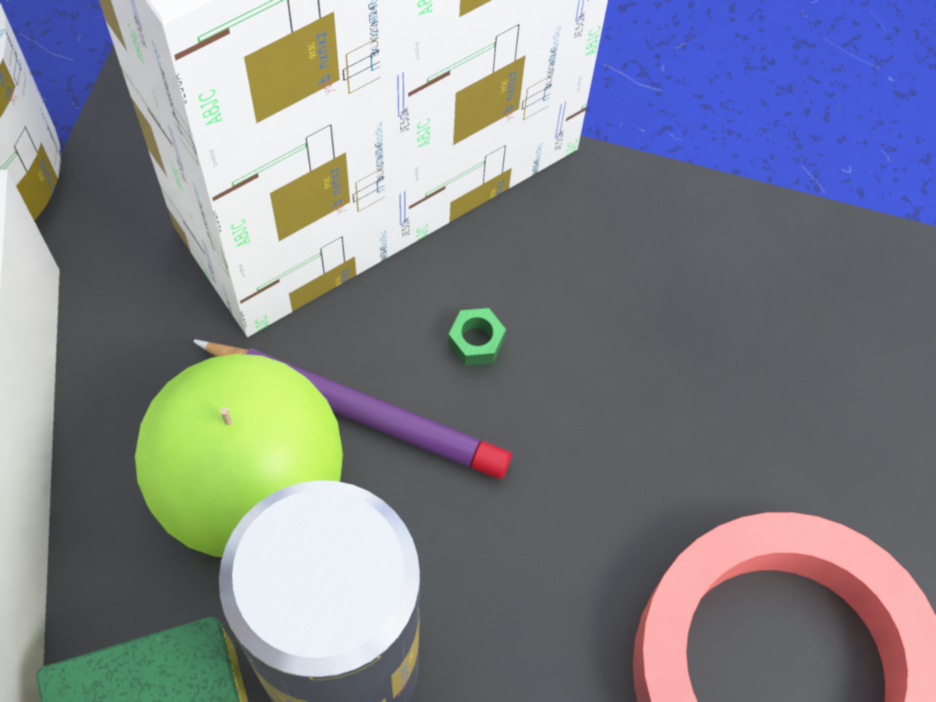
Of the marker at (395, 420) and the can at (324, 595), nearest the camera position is the can.
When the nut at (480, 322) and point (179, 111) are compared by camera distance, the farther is the nut at (480, 322).
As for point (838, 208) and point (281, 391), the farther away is point (838, 208).
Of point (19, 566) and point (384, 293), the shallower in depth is point (19, 566).
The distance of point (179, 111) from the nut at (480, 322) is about 17.1 cm.
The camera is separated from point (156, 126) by 44.8 cm.
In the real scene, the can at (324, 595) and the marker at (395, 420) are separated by 15.7 cm, point to point.
